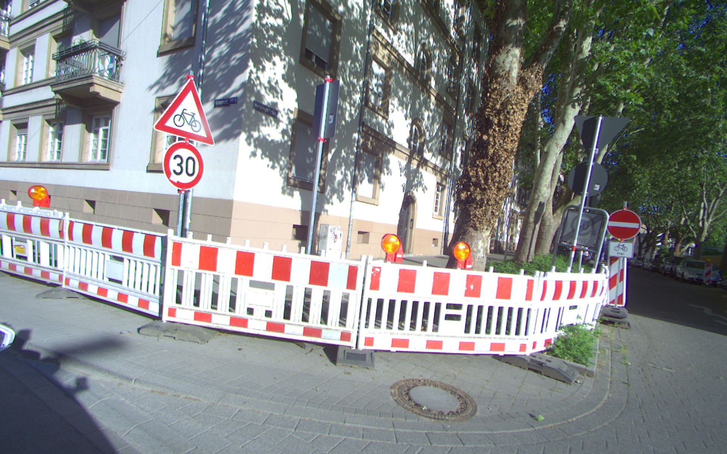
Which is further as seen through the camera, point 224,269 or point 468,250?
point 468,250

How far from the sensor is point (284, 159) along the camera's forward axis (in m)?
9.91

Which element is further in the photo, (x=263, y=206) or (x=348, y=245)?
(x=348, y=245)

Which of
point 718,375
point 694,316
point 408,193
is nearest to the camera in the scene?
point 718,375

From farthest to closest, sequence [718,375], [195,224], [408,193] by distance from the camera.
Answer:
[408,193] > [195,224] > [718,375]

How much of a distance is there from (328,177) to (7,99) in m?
16.6

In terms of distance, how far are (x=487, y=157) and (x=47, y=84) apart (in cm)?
1735

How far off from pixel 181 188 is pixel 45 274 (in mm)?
2730

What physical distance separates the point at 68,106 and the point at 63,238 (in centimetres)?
1164

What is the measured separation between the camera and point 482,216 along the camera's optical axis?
6387 millimetres

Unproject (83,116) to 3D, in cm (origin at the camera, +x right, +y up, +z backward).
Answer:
(-975, 403, -1292)

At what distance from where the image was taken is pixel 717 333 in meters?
8.04

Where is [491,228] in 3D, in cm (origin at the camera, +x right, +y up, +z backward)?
(222, 15, -655)

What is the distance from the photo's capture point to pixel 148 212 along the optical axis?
1057cm

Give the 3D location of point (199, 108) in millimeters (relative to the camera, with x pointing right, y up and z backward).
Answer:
(-2144, 1606, -4846)

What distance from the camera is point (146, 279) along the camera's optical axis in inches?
260

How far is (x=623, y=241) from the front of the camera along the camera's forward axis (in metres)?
7.91

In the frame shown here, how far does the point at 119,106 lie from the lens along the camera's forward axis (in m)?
11.7

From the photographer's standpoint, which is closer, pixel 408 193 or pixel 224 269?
pixel 224 269

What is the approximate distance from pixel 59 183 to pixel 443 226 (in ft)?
56.1

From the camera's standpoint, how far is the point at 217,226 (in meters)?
8.95

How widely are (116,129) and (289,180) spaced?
244 inches

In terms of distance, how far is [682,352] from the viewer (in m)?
6.09
